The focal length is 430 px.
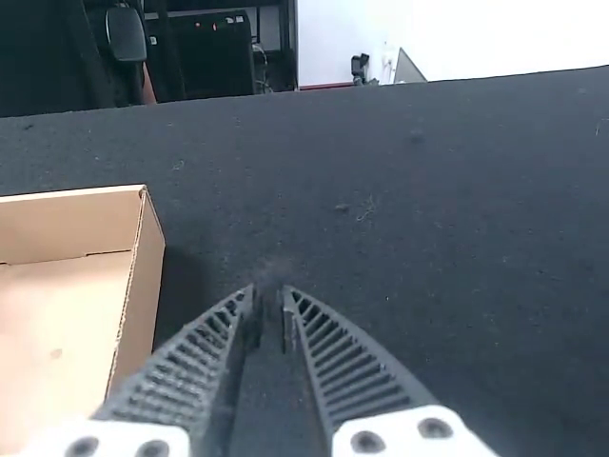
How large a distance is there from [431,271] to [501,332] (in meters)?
0.050

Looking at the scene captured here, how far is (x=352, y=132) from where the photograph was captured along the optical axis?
0.356 m

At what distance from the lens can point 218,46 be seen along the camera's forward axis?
40.81 inches

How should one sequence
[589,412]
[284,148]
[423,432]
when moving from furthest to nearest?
1. [284,148]
2. [589,412]
3. [423,432]

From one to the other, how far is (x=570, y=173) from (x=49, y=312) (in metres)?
0.355

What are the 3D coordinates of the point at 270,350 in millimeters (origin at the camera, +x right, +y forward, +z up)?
(-15, 228, -66)

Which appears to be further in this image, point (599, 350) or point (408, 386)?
point (599, 350)

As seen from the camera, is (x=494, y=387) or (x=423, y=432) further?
(x=494, y=387)

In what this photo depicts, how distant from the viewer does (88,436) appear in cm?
7.5

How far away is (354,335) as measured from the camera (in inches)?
4.25

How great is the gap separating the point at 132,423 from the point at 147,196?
0.178 m

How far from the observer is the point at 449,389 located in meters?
0.213

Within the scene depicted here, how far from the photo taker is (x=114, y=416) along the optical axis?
8.3cm

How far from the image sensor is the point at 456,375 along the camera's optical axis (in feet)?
0.713

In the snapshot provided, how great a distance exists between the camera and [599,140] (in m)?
0.335

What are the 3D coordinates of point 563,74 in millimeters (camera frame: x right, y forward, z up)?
(244, 399, 138)

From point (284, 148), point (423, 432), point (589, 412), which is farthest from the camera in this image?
point (284, 148)

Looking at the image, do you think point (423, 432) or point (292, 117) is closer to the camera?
point (423, 432)

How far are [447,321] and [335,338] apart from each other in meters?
0.149

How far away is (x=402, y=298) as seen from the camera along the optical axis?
0.248m

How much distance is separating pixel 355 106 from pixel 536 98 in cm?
15.5

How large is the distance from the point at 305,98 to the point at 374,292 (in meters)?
0.212

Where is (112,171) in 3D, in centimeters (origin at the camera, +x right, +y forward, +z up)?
(-14.4, 33.7, 4.1)
